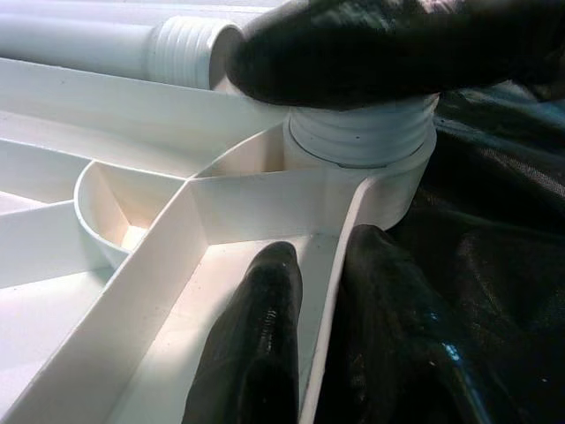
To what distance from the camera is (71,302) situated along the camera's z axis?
0.128 m

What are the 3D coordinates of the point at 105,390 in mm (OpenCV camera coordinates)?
(-49, 47, 95)

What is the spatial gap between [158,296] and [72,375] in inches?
1.33

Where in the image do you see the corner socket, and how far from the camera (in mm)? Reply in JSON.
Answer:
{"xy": [388, 190], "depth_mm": 115}

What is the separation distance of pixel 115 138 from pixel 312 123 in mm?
117

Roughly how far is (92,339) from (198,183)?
5.8 centimetres

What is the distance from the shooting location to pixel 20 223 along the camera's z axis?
0.121 m

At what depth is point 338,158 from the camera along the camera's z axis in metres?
0.112

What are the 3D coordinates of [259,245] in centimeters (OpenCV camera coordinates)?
(-1.1, 1.2, 13.5)

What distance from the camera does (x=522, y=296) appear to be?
0.098 m

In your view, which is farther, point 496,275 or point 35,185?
point 35,185

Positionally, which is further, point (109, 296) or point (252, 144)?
point (252, 144)

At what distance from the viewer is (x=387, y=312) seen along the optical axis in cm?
6.3

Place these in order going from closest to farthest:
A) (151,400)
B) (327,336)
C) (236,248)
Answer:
(327,336)
(151,400)
(236,248)

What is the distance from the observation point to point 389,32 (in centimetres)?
6.9

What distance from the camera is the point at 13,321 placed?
12.4 centimetres

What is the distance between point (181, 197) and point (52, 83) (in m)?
0.107

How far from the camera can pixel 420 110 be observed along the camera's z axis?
97mm
